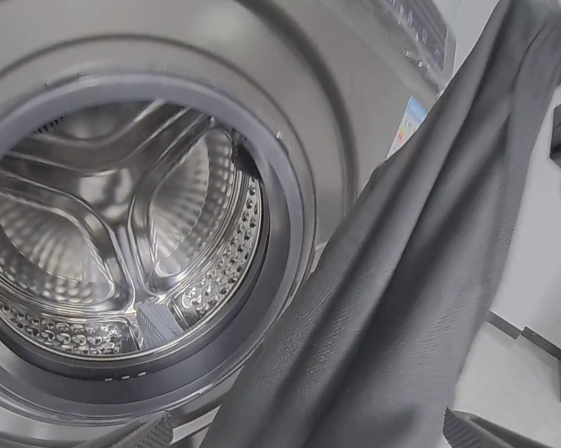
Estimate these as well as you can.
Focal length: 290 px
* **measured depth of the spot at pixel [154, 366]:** 31 cm
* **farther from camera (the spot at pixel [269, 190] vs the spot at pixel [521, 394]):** the spot at pixel [521, 394]
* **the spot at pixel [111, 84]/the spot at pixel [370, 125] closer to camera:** the spot at pixel [111, 84]
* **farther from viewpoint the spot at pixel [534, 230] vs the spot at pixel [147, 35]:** the spot at pixel [534, 230]
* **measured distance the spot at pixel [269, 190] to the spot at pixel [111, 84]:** 16 cm
